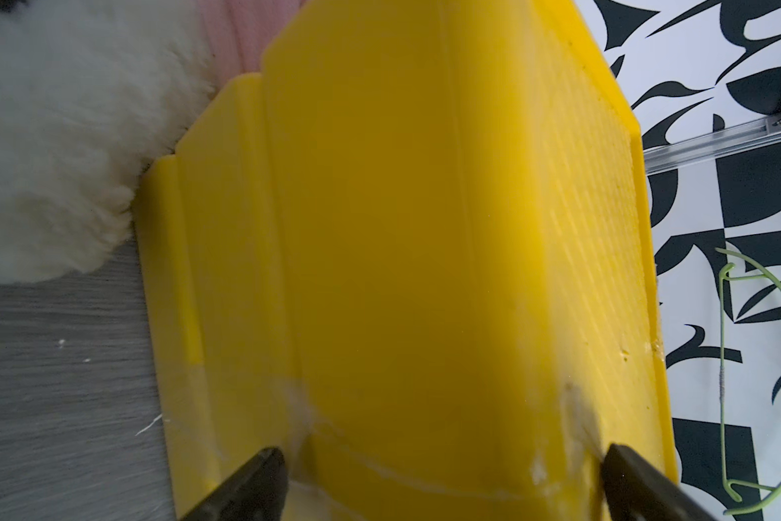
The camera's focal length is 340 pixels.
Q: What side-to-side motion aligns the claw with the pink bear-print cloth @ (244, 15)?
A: Left 9.5 centimetres.
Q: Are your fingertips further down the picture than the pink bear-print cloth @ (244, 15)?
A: Yes.
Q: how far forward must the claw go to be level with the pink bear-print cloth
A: 13.9 centimetres.
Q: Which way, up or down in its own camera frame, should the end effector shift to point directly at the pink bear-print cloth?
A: Up.
